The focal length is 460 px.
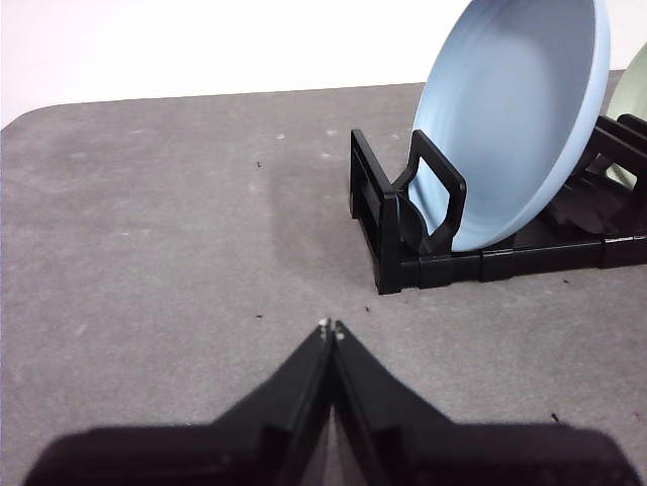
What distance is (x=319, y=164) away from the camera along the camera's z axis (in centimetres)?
50.6

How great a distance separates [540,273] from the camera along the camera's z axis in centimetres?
33.6

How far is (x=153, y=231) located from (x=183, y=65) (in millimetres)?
419

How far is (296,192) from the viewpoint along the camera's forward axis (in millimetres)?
451

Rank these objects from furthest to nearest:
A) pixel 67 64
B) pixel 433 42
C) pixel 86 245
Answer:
pixel 433 42
pixel 67 64
pixel 86 245

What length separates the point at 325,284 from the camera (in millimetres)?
332

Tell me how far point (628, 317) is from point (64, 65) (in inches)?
30.28

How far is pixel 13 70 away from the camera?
674mm

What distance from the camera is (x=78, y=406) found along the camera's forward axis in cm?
24.9

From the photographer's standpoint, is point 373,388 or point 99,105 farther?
point 99,105

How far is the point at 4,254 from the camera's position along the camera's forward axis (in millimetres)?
369

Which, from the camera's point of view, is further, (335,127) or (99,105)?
(99,105)

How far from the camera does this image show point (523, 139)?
0.31m

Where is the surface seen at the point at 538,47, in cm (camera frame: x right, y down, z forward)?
(14.1, -13.3, 31.3)

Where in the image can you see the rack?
(404, 217)

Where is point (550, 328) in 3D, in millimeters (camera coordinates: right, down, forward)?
(138, 53, 290)

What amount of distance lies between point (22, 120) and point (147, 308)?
1.630 ft

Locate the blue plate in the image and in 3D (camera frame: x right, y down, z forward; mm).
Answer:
[511, 115], at (127, -90, 327)

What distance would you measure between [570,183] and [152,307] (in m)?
0.36
